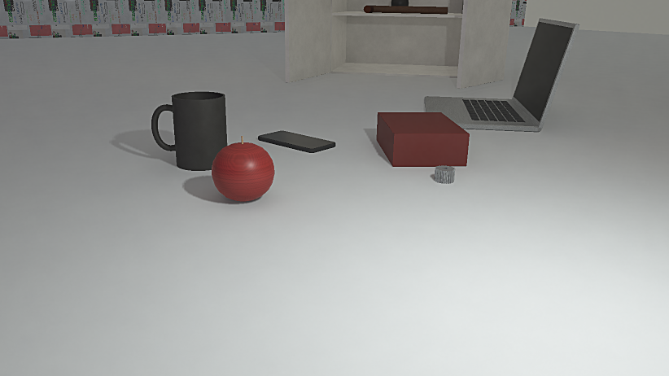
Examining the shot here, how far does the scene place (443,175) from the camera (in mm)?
843

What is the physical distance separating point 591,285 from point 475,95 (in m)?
1.141

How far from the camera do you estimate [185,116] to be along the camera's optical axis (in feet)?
2.830

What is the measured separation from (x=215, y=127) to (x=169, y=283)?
387mm

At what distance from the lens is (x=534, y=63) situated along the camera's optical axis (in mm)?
1359

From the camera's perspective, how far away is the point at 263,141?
1.071 meters

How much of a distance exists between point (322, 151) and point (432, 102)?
531mm

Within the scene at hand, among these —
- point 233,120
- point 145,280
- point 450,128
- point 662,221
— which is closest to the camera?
point 145,280

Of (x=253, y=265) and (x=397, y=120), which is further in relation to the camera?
(x=397, y=120)

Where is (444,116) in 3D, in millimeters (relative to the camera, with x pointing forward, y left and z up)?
(1045, -202, 131)

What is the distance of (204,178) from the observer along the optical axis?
2.793 feet

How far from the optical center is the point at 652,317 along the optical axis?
0.497 metres

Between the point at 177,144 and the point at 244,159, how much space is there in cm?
21.8

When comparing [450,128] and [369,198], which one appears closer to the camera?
[369,198]

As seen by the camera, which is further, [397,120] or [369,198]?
[397,120]

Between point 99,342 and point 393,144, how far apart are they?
578mm

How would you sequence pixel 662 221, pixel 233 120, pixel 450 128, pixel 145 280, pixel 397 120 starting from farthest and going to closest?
pixel 233 120 > pixel 397 120 > pixel 450 128 > pixel 662 221 > pixel 145 280

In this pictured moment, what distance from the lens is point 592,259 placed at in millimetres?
607

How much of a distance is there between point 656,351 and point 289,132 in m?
0.785

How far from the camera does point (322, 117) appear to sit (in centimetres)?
129.7

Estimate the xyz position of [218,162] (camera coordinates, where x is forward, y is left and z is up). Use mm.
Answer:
(729, 149, 33)

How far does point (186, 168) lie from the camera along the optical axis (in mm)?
890

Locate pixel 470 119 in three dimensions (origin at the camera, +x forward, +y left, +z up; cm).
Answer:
(124.4, -29.7, 15.0)
